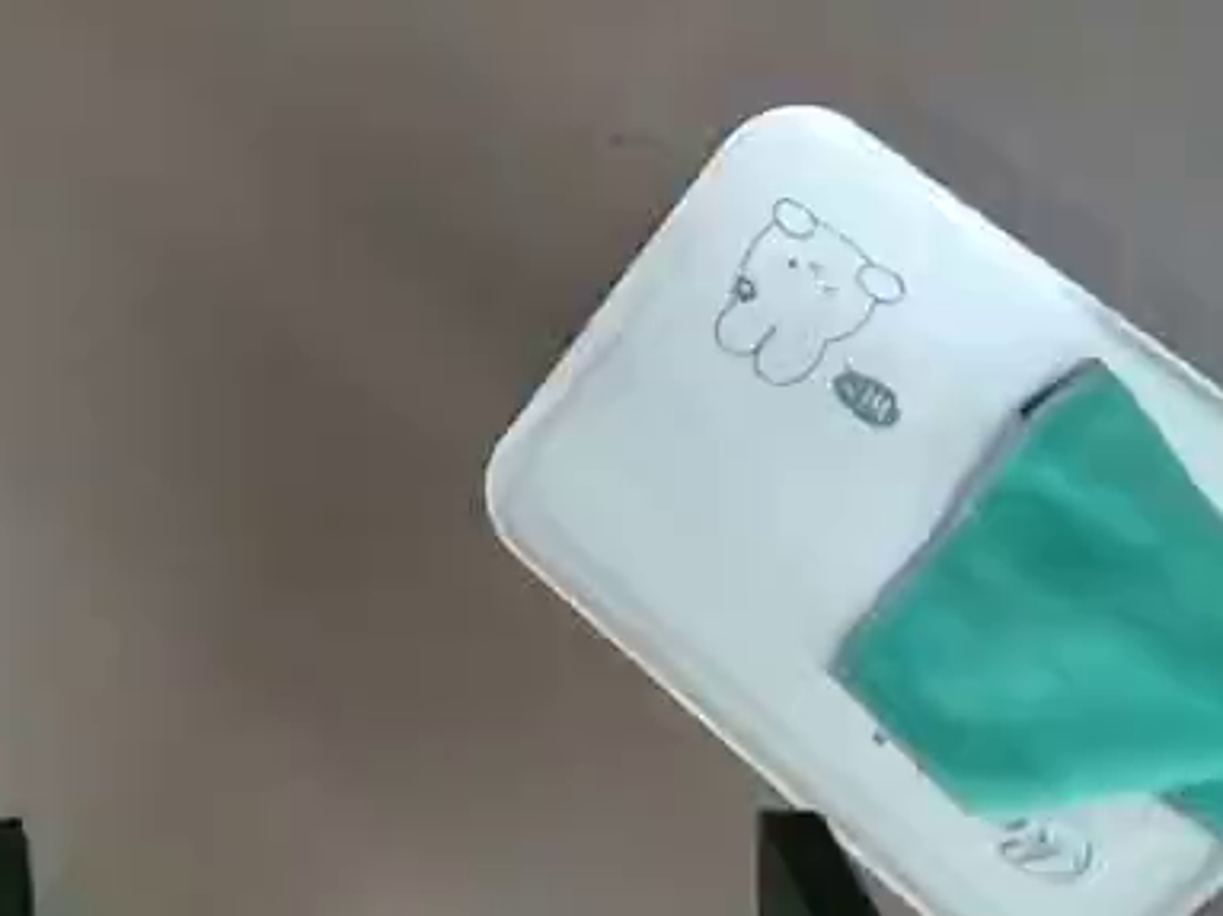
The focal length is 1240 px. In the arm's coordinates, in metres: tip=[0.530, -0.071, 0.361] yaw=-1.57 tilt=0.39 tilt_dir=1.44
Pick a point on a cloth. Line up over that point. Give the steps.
Cloth: at (1138, 671)
Spot straight below the gripper: (795, 468)
Offset right in the image: about 0.118 m
Offset up in the image: about -0.059 m
Image right, in the arm's axes = (cos(yaw), sin(yaw)) = (cos(-1.57), sin(-1.57)) = (0.001, -1.000)
Image up, in the arm's axes = (-sin(yaw), cos(yaw)) = (1.000, 0.001)
Move = offset right * image right + offset up * image up = 0.118 * (0.001, -1.000) + (-0.059) * (1.000, 0.001) = (-0.059, -0.118) m
New position = tip + move = (0.530, -0.071) + (-0.059, -0.118) = (0.471, -0.189) m
Distance to move = sqrt((-0.059)^2 + (-0.118)^2) = 0.132 m
Lined up before moving (within 0.02 m)? 0.132 >= 0.02, so no
